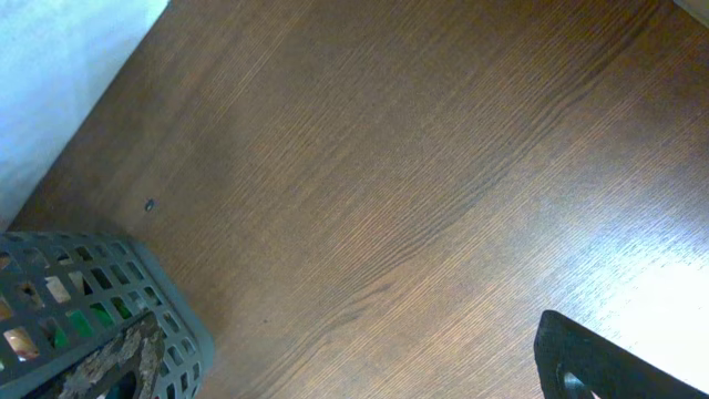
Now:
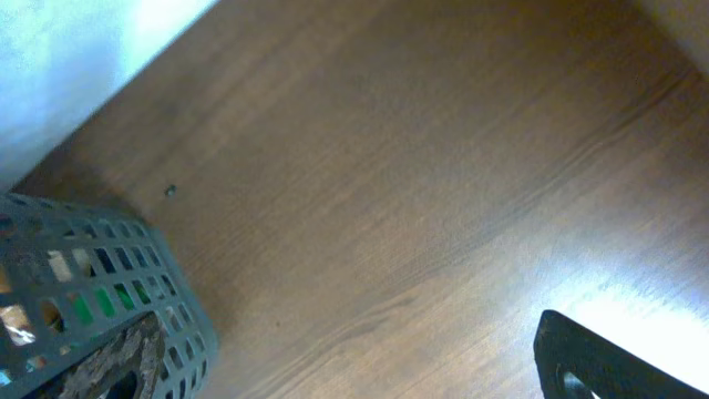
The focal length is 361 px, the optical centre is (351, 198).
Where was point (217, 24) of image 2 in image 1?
[167, 35]
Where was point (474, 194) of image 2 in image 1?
[440, 170]
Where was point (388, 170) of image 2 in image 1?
[350, 157]
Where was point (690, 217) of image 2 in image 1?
[675, 166]
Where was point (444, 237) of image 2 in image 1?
[415, 218]
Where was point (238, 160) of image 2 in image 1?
[206, 166]
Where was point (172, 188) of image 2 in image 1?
[150, 203]
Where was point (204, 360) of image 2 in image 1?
[195, 364]
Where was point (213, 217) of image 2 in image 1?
[191, 225]
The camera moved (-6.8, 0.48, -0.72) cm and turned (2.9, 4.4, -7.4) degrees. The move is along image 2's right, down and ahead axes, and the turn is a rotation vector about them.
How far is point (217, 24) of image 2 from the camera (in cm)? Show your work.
Same point in image 1: (167, 35)
Lens distortion: small
Without the rotation = (167, 35) rotated by (-2.9, -4.4, 7.4) degrees = (158, 26)
Shift in x = 158 - 217 = -59 px
Pixels from centre = 158 - 351 = -193 px
Depth = (focal length * move right - pixels from centre * move ahead) / shift = (361 * (-6.8) - (-193) * (-0.72)) / (-59) = (-2454.8 - 138.96) / (-59) = -2593.76 / (-59) = 44.0 cm
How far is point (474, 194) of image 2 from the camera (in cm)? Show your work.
Same point in image 1: (440, 170)
Lens distortion: small
Without the rotation = (440, 170) rotated by (-2.9, -4.4, 7.4) degrees = (413, 198)
Shift in x = 413 - 474 = -61 px
Pixels from centre = 413 - 351 = 62 px
Depth = (focal length * move right - pixels from centre * move ahead) / shift = (361 * (-6.8) - 62 * (-0.72)) / (-61) = (-2454.8 - (-44.64)) / (-61) = -2410.16 / (-61) = 39.5 cm
